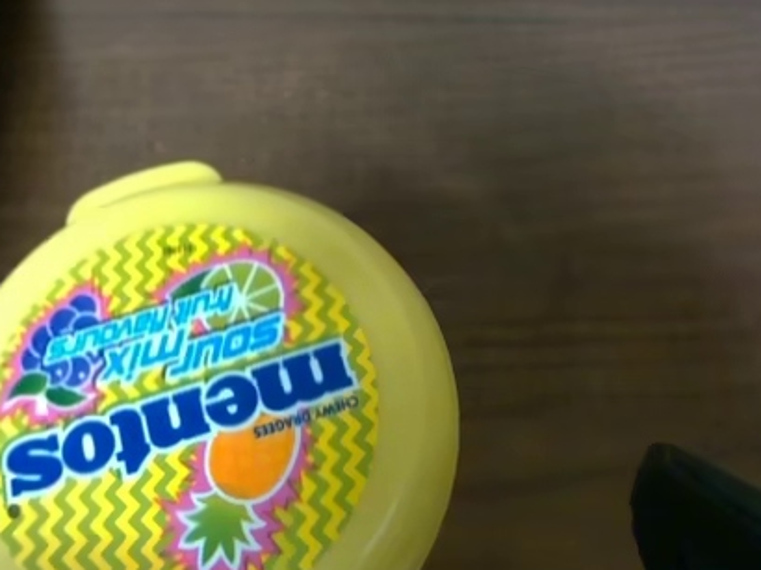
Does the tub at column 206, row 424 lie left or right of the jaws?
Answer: Looks like left.
